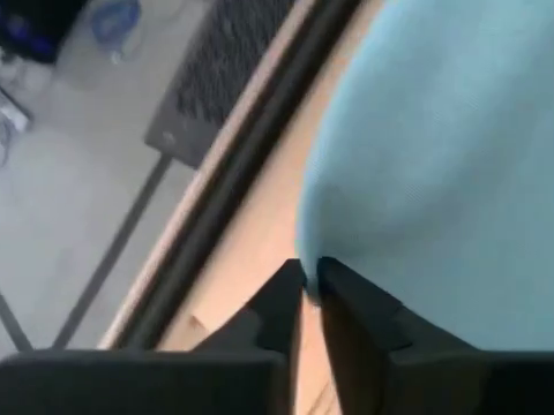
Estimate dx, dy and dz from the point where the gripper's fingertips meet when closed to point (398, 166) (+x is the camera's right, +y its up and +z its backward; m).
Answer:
(0.031, 0.034, -0.018)

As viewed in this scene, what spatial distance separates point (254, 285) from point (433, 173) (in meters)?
0.117

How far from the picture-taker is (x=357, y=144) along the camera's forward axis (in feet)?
0.401

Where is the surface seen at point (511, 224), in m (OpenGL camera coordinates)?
(0.089, -0.006, -0.139)

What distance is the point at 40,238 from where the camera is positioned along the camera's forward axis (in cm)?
169.8

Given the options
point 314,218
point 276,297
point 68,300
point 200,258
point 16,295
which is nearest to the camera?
point 276,297

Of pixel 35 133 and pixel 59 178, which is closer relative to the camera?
pixel 59 178

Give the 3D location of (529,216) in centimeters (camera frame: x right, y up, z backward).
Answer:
(9.6, -0.3, -14.0)

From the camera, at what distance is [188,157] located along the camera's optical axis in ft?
1.826

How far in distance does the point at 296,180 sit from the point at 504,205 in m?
0.104

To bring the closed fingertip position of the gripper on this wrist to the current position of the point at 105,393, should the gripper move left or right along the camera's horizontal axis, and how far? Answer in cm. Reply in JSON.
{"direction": "left", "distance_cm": 2.7}

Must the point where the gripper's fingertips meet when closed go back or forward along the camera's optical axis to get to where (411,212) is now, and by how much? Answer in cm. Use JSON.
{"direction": "forward", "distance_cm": 2.0}

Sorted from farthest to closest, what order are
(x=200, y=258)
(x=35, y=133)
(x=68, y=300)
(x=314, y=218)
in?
1. (x=35, y=133)
2. (x=68, y=300)
3. (x=200, y=258)
4. (x=314, y=218)

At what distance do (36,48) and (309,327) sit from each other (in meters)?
2.254

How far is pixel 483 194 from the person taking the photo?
138 mm

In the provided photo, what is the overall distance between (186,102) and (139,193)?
3.128 feet

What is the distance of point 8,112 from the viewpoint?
2.064m

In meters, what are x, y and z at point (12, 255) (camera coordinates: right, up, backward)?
(-1.268, -0.230, -1.776)

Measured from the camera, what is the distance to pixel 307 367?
18.4cm

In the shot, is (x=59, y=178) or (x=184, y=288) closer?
(x=184, y=288)

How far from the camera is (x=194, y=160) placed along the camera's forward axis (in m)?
0.548

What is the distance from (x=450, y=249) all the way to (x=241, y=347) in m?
0.102

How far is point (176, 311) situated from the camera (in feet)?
0.756

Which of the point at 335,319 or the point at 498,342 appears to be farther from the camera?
the point at 498,342

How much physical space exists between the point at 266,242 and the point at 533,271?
12.5 cm

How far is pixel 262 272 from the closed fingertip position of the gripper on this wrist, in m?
0.101

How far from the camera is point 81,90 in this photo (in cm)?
179.4
